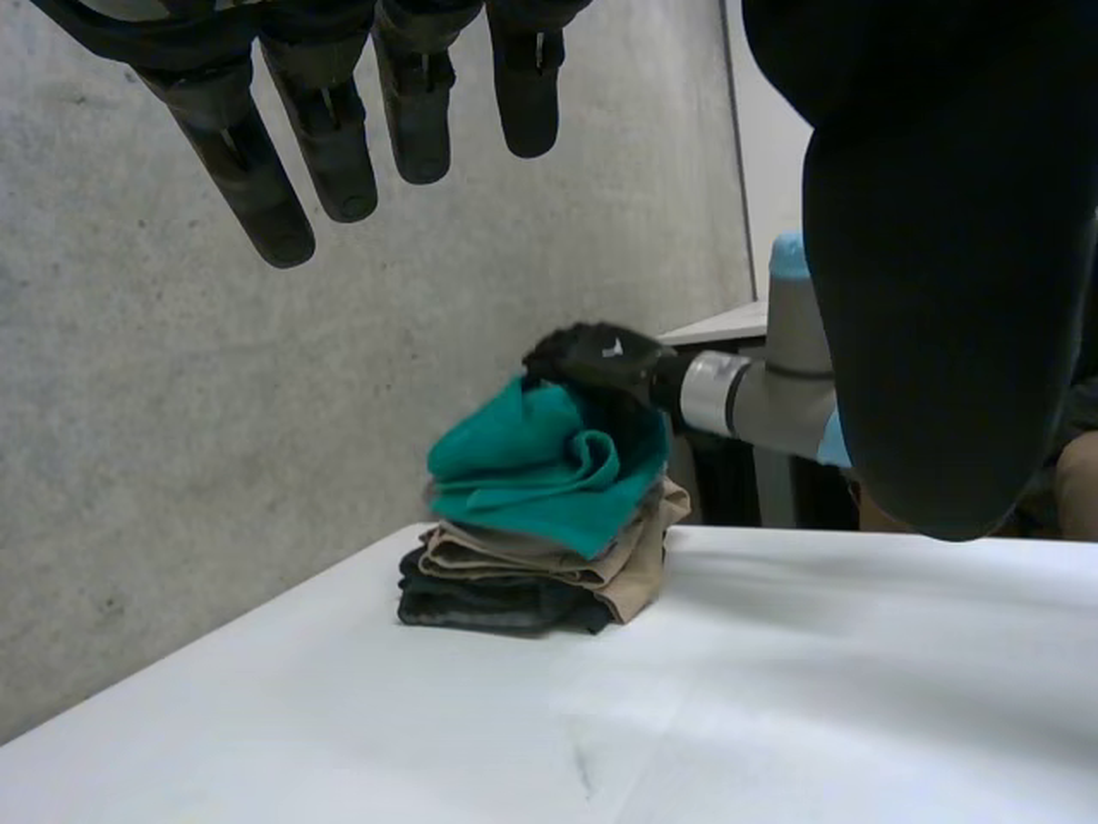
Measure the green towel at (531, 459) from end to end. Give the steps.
Physical size ≈ 19.4 cm
Edges: (446, 436), (646, 492)
Apparent size = √((646 − 446)² + (492 − 436)²) = 208 px
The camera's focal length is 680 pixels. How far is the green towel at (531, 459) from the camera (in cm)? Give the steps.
Depth = focal length × physical size / apparent size = 680 × 19.4 / 208 = 63.4 cm
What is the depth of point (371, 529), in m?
0.951
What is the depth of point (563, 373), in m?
0.593
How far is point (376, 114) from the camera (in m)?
0.985
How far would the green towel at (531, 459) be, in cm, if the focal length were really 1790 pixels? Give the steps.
Depth = focal length × physical size / apparent size = 1790 × 19.4 / 208 = 167.0 cm
